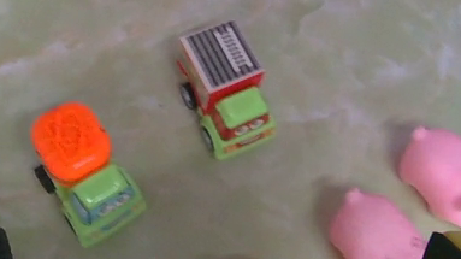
Query: Would panning the wrist camera slightly left bring the orange-topped truck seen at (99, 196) nearer the image centre?
Result: Yes.
Query: Suppose the robot wants the orange-topped truck dead centre in its view. Should it rotate the camera left or right?
Result: Left.
